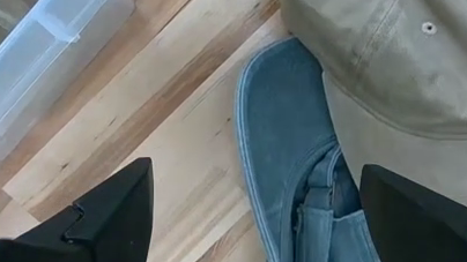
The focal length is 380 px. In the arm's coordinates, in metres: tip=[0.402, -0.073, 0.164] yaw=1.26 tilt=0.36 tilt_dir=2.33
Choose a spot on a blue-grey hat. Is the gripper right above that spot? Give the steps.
Blue-grey hat: at (305, 197)
Spot straight below the gripper: (220, 137)
Offset right in the image ≈ 0.056 m
Offset up in the image ≈ -0.041 m
Image right, in the arm's axes = (cos(yaw), sin(yaw)) = (cos(1.26), sin(1.26)) = (0.306, 0.952)
Image up, in the arm's axes = (-sin(yaw), cos(yaw)) = (-0.952, 0.306)
Move = offset right × image right + offset up × image up = 0.056 × (0.306, 0.952) + (-0.041) × (-0.952, 0.306) = (0.056, 0.041) m
New position = tip + move = (0.402, -0.073) + (0.056, 0.041) = (0.458, -0.032) m
Length of the move = √(0.056² + 0.041²) = 0.069 m
Lined up (within 0.02 m)? 0.069 ≥ 0.02, so no
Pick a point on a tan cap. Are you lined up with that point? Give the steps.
Tan cap: at (427, 46)
Spot straight below the gripper: (220, 137)
Offset right in the image ≈ 0.093 m
Offset up in the image ≈ 0.051 m
Image right, in the arm's axes = (cos(yaw), sin(yaw)) = (cos(1.26), sin(1.26)) = (0.306, 0.952)
Image up, in the arm's axes = (-sin(yaw), cos(yaw)) = (-0.952, 0.306)
Move = offset right × image right + offset up × image up = 0.093 × (0.306, 0.952) + 0.051 × (-0.952, 0.306) = (-0.020, 0.104) m
New position = tip + move = (0.402, -0.073) + (-0.020, 0.104) = (0.382, 0.031) m
Length of the move = √((-0.020)² + 0.104²) = 0.106 m
Lined up (within 0.02 m)? 0.106 ≥ 0.02, so no
